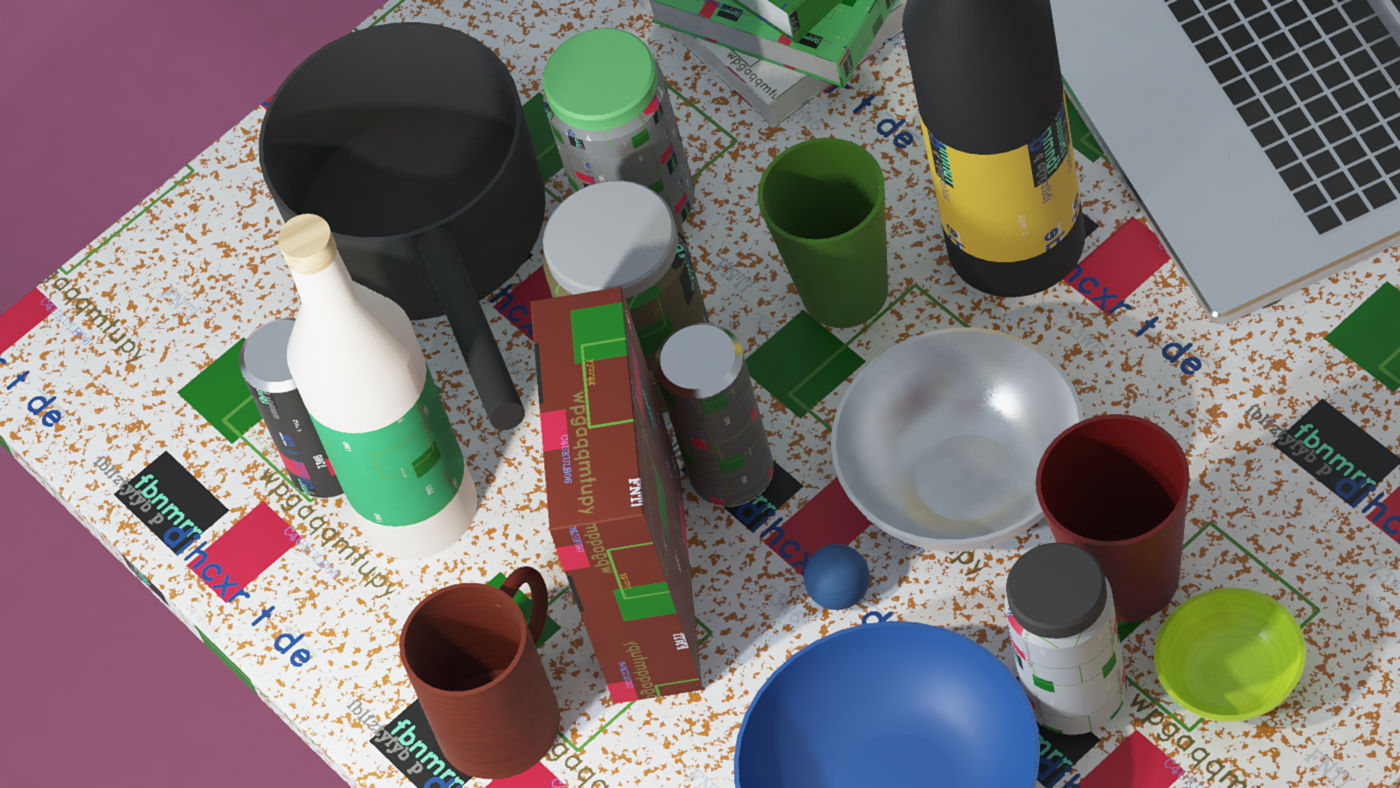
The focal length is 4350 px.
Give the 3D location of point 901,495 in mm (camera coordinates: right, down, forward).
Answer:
(123, 62, 2649)

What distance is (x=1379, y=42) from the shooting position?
2.763 metres

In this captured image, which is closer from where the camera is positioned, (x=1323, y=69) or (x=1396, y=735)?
(x=1396, y=735)

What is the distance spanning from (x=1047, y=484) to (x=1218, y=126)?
337 millimetres

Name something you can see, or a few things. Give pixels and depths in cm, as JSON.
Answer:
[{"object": "box", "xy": [615, 495], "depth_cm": 244.2}, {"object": "jar", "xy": [616, 117], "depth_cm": 266.9}]

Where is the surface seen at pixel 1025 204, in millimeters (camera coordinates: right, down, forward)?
(197, -115, 2638)

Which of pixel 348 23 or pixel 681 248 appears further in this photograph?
pixel 348 23

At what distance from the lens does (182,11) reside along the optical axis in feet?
12.798

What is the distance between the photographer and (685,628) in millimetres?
2563

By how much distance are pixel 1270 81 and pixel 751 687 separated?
0.524 metres

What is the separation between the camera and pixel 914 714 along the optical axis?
2.568 meters

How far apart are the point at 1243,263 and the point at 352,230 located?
578 mm

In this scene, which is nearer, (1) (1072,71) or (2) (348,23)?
(1) (1072,71)

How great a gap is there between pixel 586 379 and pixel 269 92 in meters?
1.409

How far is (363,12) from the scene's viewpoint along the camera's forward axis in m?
3.867

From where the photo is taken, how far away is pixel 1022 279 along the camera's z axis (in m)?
2.703

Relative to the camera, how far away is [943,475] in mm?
2654

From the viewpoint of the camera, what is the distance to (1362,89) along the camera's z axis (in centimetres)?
274.7
